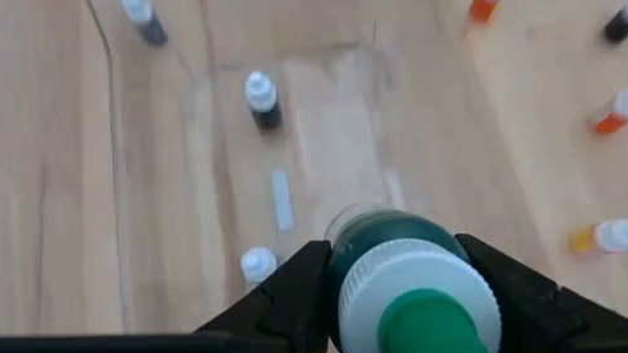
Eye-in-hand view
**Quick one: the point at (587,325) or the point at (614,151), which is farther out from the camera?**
the point at (614,151)

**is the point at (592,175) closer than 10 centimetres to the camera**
no

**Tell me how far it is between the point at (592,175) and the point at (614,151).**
2.6 centimetres

